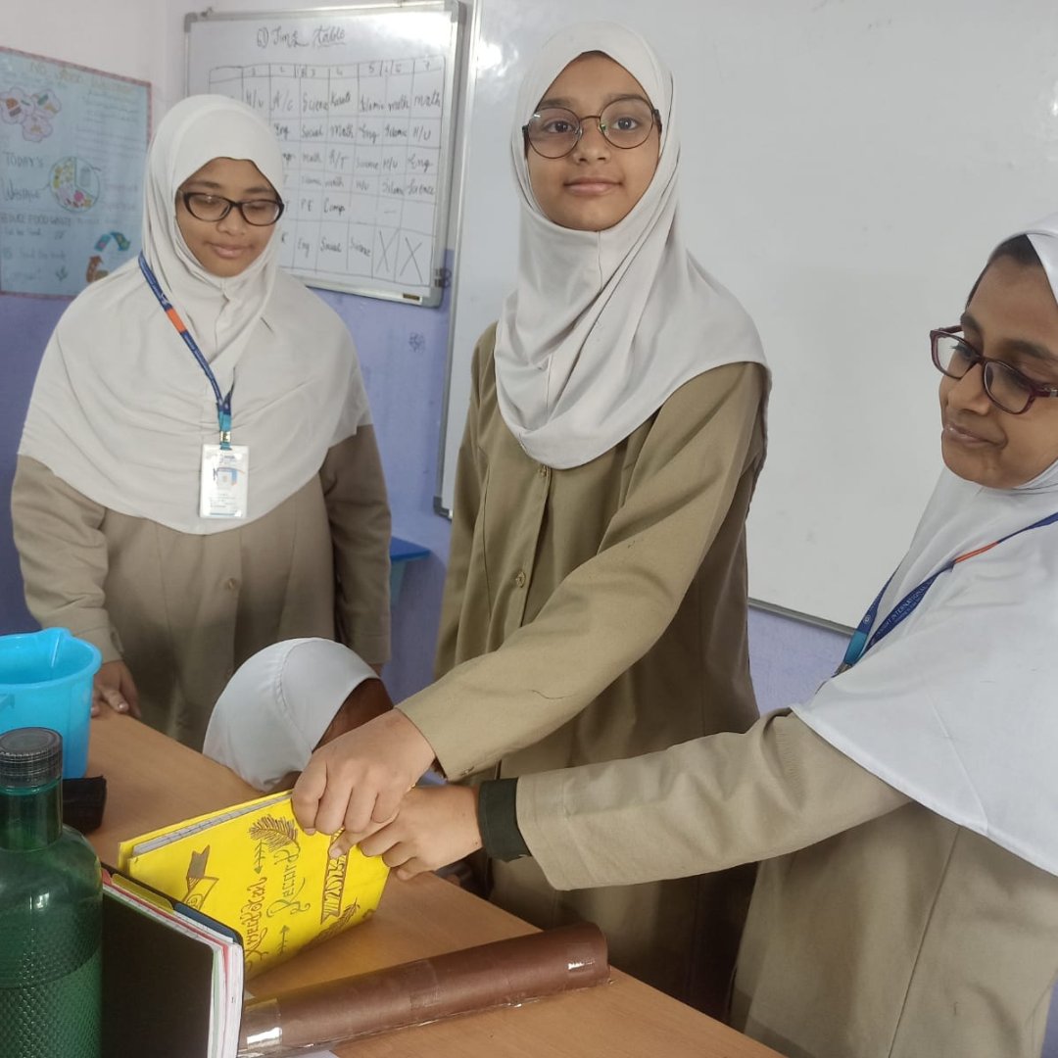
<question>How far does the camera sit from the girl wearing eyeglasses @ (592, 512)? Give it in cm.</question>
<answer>160.3 centimetres</answer>
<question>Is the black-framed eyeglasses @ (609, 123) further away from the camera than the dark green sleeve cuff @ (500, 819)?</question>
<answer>Yes</answer>
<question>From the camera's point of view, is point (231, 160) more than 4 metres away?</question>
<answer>No</answer>
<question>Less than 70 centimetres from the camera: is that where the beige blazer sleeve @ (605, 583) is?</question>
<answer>No</answer>
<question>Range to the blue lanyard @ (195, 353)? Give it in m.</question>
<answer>2.170 metres</answer>
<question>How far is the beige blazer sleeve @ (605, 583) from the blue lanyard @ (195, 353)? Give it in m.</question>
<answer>0.917 metres</answer>
